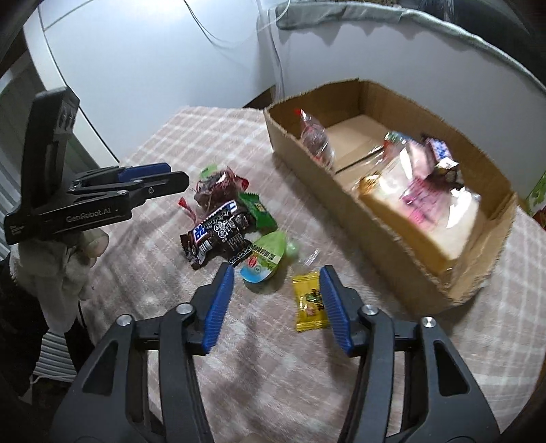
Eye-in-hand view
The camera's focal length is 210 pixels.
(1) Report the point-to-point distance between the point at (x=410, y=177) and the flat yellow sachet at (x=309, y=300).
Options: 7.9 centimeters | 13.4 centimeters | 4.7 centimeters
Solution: 13.4 centimeters
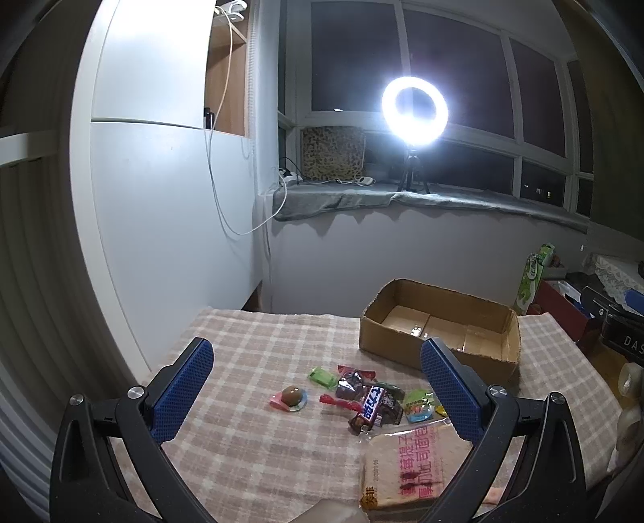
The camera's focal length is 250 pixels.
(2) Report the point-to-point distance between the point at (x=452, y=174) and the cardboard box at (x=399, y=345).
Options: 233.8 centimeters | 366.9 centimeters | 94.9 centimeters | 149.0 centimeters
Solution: 149.0 centimeters
